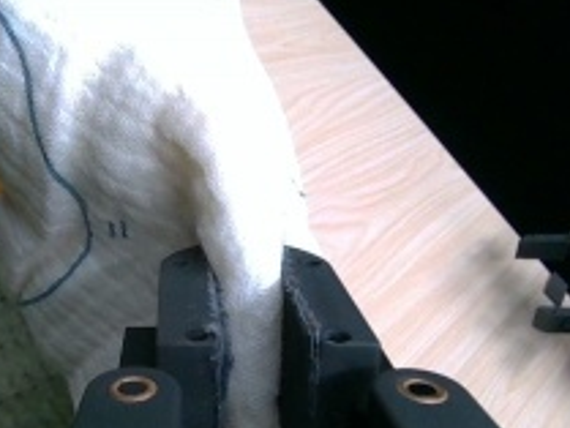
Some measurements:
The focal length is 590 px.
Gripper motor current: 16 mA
In terms of distance from the camera, by what margin does the spot at (456,85) exceed the spot at (211,203) (inches)? Reply in plain English. That's about 27.0 inches.
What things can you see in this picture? I can see a white cloth with a dark line on it, black gripper jaws, a light wood-grain surface, and part of a dark object at the right edge.
What's the camera depth reading for the spot at (328,25) (inches)? Reply in plain English. Roughly 27.0 inches from the viewpoint.
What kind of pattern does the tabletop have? A light wood grain
Is the spot at (470,216) nearer to the camera than the white cloth near (156,178), or the other way round? Reply in plain English. The white cloth near (156,178), by the look of it.
Tell me if the spot at (358,366) is farther away than the spot at (4,336). Yes or no? No.
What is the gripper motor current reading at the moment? The gripper motor current is 16 mA.
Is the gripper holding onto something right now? Yes, it's pinching some fabric.
